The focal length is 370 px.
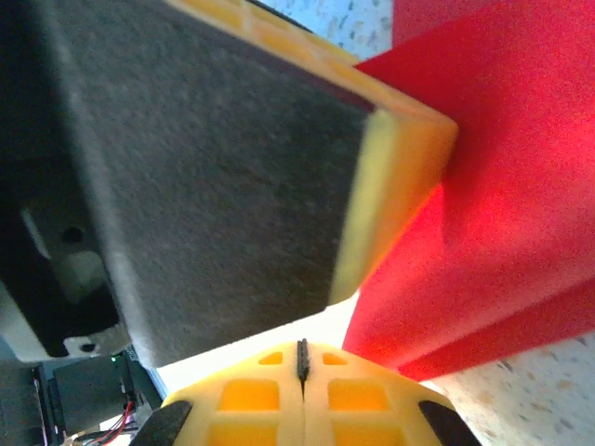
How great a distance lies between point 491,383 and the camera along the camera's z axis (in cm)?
7.8

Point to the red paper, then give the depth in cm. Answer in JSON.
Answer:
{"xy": [502, 186], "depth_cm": 7.0}

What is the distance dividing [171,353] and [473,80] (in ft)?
0.246

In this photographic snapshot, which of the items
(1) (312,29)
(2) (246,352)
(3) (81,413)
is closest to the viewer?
(1) (312,29)

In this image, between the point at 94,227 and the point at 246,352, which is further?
the point at 246,352

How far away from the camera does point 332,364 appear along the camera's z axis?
7.9cm

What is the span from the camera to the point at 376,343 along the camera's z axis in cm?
10.2

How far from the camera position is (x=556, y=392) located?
2.71 inches

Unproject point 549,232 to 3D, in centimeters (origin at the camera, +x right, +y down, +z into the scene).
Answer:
(4.6, 0.1, 6.5)

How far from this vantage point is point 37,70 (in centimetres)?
3.7

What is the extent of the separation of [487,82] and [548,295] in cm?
4.2

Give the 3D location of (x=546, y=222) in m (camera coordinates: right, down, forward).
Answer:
(0.045, -0.001, 0.066)

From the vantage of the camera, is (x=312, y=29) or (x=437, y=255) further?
(x=312, y=29)

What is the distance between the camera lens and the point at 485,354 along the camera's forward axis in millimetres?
78

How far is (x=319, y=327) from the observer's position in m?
0.123

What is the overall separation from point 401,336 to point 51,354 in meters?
0.077

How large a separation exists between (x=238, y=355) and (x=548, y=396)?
13.5 cm

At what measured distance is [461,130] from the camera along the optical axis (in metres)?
0.074
